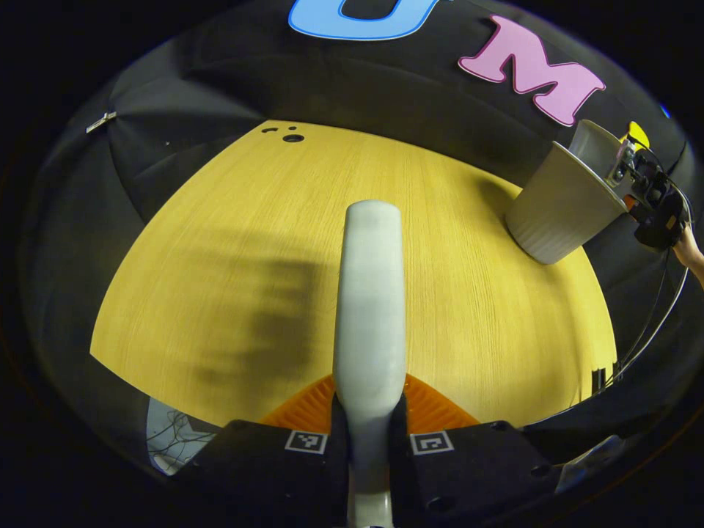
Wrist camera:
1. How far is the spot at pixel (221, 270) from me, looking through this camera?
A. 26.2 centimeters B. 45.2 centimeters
A. 26.2 centimeters
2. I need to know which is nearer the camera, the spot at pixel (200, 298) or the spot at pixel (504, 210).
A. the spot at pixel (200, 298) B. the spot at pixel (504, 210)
A. the spot at pixel (200, 298)
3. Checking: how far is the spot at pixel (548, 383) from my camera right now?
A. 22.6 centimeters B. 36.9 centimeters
A. 22.6 centimeters
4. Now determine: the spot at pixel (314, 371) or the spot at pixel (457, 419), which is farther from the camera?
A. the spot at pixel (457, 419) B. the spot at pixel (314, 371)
B. the spot at pixel (314, 371)
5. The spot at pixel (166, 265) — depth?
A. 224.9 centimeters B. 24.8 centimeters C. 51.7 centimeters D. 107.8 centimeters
B. 24.8 centimeters
